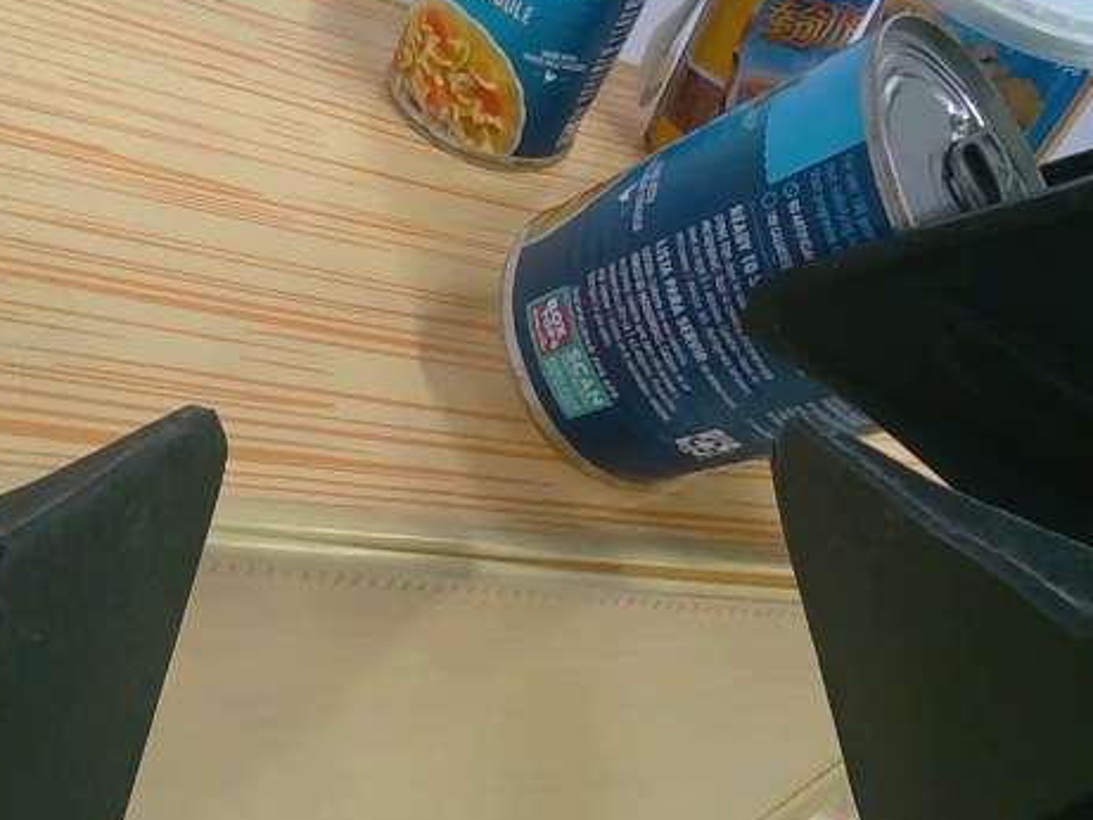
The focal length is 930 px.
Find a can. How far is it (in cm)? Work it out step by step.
Position in the image: (638, 370)
Edges: (534, 414), (1023, 143)
Apparent size = √((1023 - 534)² + (414 - 143)²) = 559 px
Real size ≈ 13.0 cm
Distance = focal length × real size / apparent size = 930 × 13.0 / 559 = 21.6 cm
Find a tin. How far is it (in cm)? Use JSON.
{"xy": [1044, 27], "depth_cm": 23.2}
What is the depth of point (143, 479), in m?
0.124
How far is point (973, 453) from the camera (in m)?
0.154
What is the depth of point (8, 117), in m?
0.269
